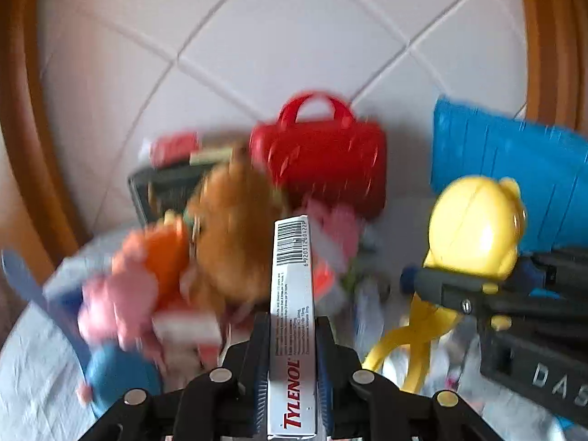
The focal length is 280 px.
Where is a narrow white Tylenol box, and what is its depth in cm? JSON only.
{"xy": [291, 373], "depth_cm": 9.6}
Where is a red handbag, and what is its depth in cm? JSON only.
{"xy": [334, 160], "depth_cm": 50.3}
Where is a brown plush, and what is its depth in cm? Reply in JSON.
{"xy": [235, 207], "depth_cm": 29.9}
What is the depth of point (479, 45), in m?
0.475
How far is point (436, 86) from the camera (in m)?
0.556
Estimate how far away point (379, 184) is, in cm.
53.6
